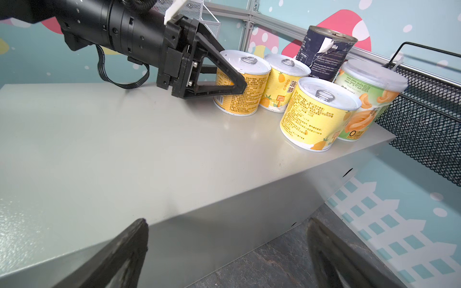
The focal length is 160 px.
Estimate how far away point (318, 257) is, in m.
0.08
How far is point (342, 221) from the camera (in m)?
0.55
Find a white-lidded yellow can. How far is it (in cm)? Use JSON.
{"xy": [322, 105], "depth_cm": 17.6}
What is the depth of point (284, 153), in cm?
19.8
